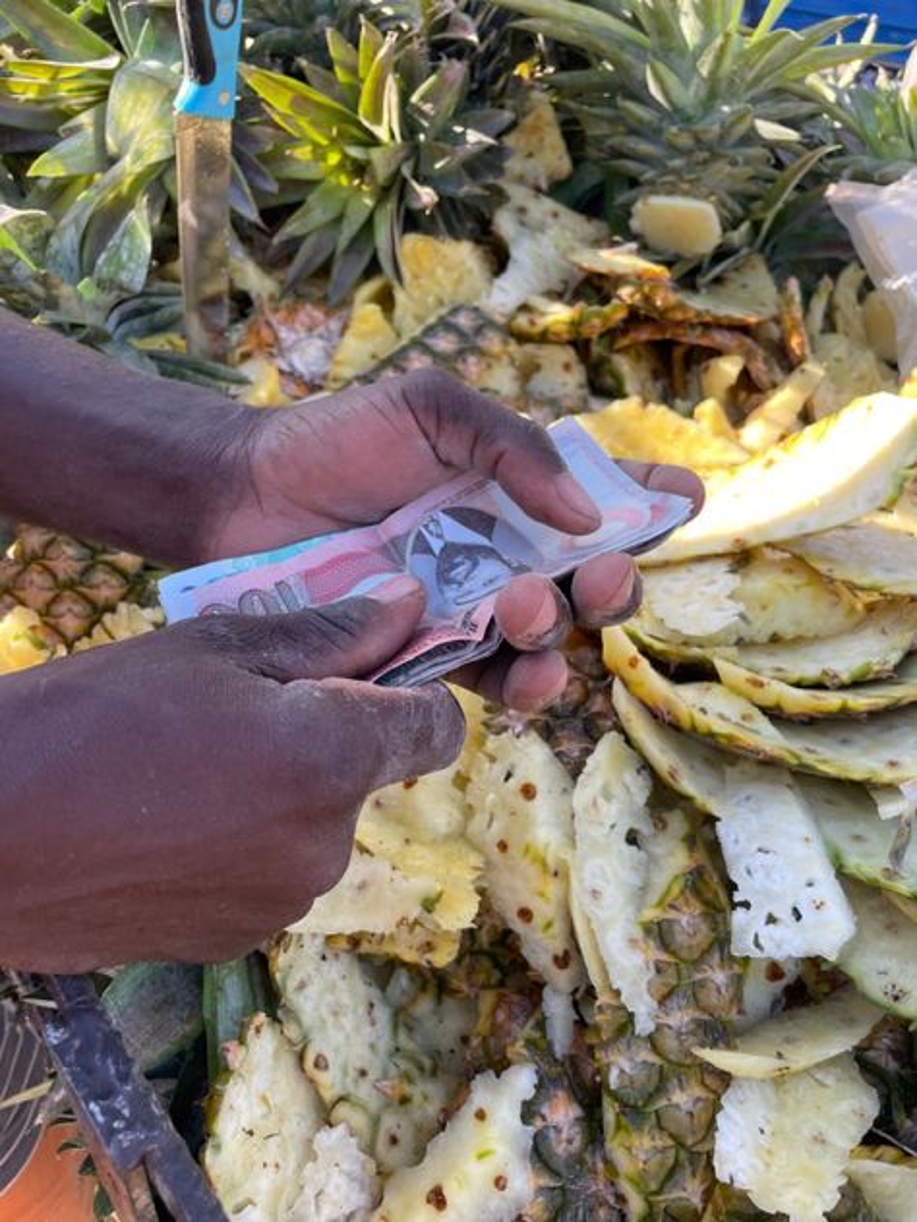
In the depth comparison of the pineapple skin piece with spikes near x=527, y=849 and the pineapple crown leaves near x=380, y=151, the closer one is the pineapple skin piece with spikes.
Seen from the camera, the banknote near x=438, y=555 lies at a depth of 0.532m.
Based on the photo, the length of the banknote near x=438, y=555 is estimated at 0.150m.
